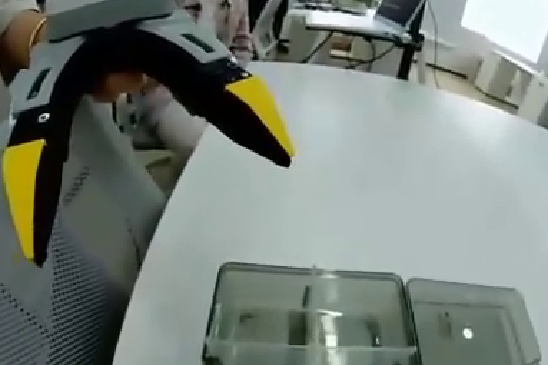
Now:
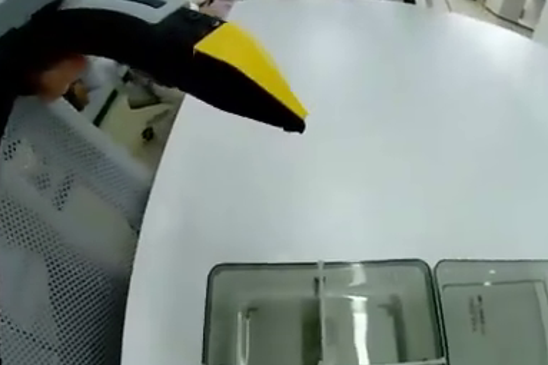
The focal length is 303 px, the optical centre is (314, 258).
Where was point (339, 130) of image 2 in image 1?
[330, 182]
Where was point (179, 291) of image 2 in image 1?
[177, 296]
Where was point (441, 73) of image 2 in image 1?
[422, 141]
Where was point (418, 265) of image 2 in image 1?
[393, 278]
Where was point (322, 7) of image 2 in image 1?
[323, 77]
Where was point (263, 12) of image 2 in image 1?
[273, 74]
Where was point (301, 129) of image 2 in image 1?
moved
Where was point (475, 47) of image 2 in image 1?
[456, 119]
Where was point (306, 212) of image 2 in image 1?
[297, 243]
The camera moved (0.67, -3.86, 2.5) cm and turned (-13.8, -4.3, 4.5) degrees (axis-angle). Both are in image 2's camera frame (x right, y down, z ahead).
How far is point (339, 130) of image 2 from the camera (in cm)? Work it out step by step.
Match in image 1: (330, 182)
Lens distortion: too large to triangulate
Depth ≈ 25.8 cm
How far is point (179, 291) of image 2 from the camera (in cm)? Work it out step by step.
Match in image 1: (177, 296)
Lens distortion: too large to triangulate
Depth ≈ 19.3 cm
